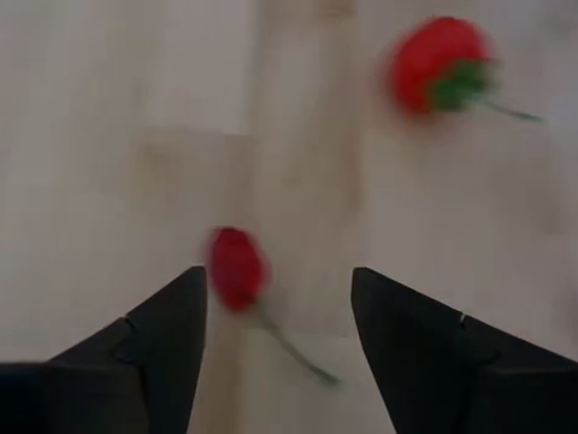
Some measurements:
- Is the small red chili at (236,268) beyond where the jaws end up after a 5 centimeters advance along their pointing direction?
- Nope.
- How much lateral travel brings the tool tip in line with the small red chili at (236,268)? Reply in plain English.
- Close to 1.3 centimeters left.
